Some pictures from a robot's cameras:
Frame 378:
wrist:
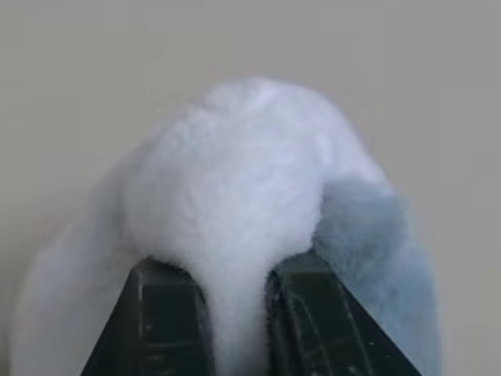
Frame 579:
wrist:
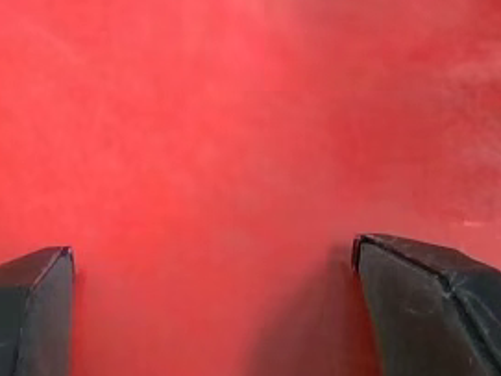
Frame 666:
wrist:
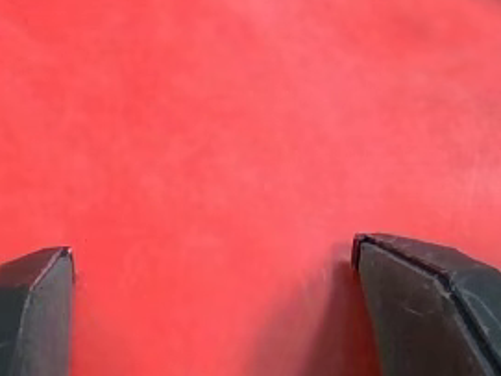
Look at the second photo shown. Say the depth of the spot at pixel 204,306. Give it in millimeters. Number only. 108
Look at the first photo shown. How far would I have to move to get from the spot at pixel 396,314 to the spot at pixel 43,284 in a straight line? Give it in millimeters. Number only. 49
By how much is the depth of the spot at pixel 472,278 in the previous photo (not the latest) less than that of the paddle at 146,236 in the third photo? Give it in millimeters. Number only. 31
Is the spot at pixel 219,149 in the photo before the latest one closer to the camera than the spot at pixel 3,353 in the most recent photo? No
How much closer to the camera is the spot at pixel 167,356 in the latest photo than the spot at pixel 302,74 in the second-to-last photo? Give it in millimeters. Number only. 29
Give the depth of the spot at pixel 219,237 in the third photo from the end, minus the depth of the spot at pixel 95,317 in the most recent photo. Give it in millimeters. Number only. -24
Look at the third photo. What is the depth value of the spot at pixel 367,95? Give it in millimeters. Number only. 129
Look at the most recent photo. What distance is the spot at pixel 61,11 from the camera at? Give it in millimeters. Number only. 130
